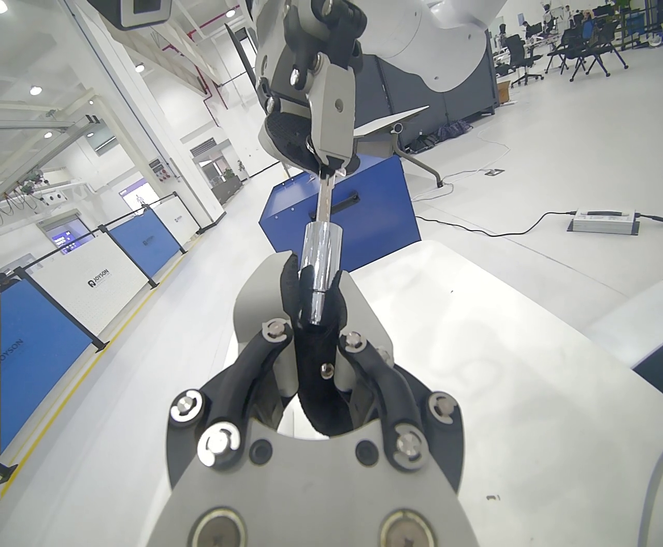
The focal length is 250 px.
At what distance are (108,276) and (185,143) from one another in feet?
16.238

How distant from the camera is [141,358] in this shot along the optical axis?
6.991 ft

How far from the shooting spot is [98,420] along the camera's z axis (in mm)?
1636

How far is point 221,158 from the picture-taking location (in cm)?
695.2

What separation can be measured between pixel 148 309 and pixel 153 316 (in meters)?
0.370

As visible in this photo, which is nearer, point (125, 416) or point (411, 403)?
point (411, 403)

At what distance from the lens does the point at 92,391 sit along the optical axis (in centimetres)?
202.7

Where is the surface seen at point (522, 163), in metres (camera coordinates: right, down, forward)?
(1.796, -1.003, 2.061)

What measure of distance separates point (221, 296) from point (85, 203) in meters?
5.036

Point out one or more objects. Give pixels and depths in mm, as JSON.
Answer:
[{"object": "chrome lock", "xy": [321, 247], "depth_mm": 123}]

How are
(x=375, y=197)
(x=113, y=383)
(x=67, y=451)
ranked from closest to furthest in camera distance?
(x=375, y=197), (x=67, y=451), (x=113, y=383)

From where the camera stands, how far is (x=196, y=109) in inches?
248.61

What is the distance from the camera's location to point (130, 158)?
15.948 ft

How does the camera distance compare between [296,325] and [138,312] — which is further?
[138,312]

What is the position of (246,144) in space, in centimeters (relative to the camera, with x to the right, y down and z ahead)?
(-200.9, -377.3, 691.5)

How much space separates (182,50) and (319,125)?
24.630ft

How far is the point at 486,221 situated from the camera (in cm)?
164.4

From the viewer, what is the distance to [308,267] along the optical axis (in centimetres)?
12.1
